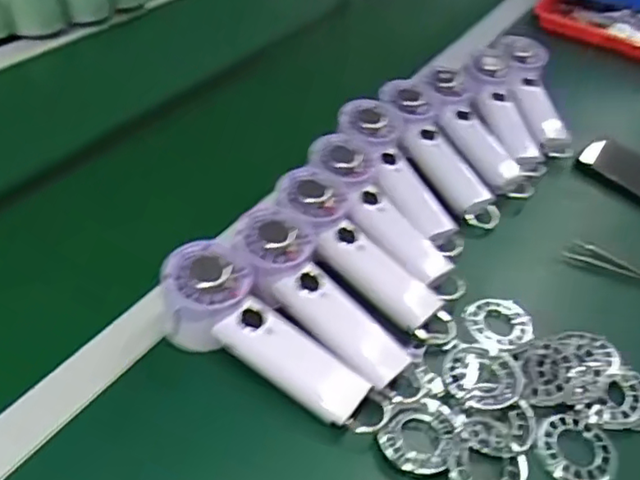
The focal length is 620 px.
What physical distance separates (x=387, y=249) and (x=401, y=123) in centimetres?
19.1

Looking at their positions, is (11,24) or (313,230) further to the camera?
(11,24)

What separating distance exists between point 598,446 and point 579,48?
2.262 ft

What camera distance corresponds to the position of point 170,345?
0.487 m

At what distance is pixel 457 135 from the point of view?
71.1cm

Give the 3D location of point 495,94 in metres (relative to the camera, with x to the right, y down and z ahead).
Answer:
(0.223, -0.185, 0.781)

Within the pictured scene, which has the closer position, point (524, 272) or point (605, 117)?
point (524, 272)

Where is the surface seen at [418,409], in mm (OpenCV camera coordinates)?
(74, 127, 459)

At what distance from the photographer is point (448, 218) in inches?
23.89

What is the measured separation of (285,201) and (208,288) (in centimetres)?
11.9

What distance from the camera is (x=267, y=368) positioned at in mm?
458

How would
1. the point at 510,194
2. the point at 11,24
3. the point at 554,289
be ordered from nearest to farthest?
the point at 554,289
the point at 510,194
the point at 11,24

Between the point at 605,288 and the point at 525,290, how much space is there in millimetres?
80

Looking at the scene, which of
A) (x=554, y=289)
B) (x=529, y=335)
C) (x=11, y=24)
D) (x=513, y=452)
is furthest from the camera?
(x=11, y=24)

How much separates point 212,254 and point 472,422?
23.2 centimetres

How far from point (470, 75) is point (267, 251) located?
0.419 meters

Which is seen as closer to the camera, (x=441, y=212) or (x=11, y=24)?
(x=441, y=212)

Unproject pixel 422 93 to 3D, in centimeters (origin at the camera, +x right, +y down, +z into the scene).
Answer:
(11.9, -17.1, 71.9)

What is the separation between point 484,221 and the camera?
2.118 ft

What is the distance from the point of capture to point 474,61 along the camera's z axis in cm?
78.3

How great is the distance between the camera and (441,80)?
753mm

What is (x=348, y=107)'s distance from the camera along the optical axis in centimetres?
67.9

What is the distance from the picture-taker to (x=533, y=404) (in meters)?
0.474
